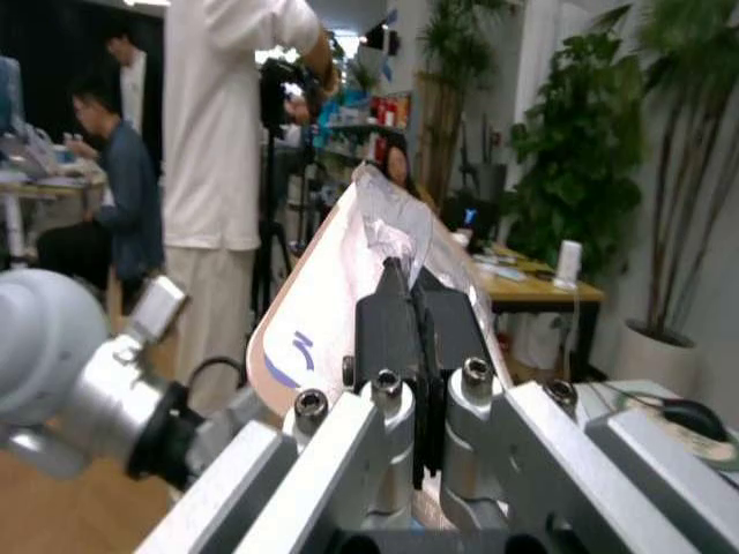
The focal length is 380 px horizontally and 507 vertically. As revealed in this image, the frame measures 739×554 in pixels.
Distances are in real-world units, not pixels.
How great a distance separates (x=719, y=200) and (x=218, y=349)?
8.120ft

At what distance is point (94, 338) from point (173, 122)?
969 millimetres

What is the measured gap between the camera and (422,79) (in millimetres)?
3876

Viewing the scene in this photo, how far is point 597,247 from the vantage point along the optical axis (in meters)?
2.59

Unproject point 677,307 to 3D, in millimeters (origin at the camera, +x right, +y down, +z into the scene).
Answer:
(1825, 116, 2184)

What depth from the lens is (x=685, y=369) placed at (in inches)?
80.16

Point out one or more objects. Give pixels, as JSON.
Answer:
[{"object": "flat white packet", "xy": [346, 276]}]

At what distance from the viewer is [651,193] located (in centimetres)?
248.3

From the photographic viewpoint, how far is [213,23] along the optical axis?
3.382ft

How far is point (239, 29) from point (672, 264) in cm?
246.8

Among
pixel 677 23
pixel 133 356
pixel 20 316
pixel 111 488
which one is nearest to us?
pixel 20 316

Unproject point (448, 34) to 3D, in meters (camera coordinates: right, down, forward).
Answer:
(0.817, -1.844, 3.716)

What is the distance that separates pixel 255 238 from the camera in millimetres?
1175

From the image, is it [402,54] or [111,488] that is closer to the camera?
[111,488]

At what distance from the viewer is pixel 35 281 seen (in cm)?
28.5

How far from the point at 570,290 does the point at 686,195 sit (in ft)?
3.46

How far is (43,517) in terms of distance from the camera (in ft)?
4.52

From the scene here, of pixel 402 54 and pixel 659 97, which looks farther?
pixel 402 54
